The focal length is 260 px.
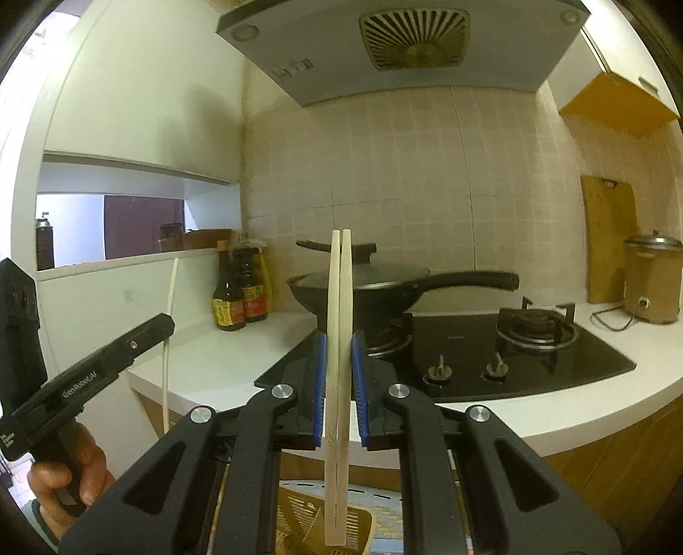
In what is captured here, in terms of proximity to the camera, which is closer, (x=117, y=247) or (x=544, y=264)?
(x=544, y=264)

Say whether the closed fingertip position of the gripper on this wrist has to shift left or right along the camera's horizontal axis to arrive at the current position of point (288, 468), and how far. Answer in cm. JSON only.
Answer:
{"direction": "left", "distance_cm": 8.3}

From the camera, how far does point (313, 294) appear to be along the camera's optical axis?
0.479 metres

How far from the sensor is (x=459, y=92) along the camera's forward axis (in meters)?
0.662

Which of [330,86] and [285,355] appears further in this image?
[330,86]

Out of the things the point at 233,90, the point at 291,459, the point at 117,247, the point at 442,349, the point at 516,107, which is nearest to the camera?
the point at 291,459

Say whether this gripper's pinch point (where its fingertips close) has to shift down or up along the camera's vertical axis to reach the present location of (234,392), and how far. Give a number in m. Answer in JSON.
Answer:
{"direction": "down", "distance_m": 0.161}

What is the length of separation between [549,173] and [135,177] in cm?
132.7

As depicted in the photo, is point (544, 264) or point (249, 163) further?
point (249, 163)

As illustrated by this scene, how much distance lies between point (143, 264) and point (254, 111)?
0.756 metres

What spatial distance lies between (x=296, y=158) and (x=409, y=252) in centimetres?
51.4

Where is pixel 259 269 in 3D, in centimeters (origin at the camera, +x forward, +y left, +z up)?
(85.6, 27.2, 2.9)

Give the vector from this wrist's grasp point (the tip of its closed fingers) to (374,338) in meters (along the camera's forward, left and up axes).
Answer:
(0.415, -0.071, -0.092)

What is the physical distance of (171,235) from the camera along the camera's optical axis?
754mm

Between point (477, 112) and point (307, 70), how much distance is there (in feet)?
1.854

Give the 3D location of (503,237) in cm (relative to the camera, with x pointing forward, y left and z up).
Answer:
(71.0, -51.9, 12.9)

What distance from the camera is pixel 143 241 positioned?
116.0 cm

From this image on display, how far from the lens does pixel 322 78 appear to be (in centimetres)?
66.4

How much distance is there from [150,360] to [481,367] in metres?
0.725

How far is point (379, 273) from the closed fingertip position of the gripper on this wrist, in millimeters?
384

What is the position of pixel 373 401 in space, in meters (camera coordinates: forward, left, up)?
(0.076, -0.010, -0.039)

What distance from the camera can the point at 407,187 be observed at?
77.6 cm

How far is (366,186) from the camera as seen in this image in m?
0.811

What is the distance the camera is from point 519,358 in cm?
39.3

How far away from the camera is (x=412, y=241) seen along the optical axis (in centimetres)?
79.8

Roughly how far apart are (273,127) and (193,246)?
1.761ft

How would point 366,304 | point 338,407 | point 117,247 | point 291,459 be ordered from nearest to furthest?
point 338,407, point 291,459, point 366,304, point 117,247
